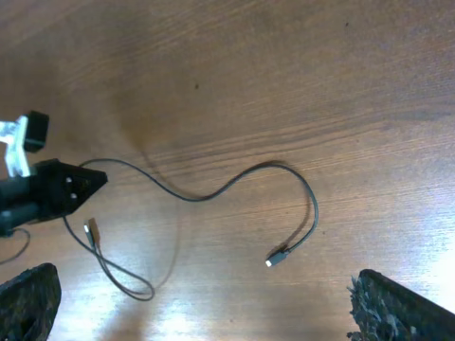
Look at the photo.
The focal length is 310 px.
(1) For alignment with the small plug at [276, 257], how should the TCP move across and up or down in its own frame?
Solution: Right by 8.7 centimetres / down by 20.4 centimetres.
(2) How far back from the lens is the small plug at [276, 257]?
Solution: About 40.9 centimetres.
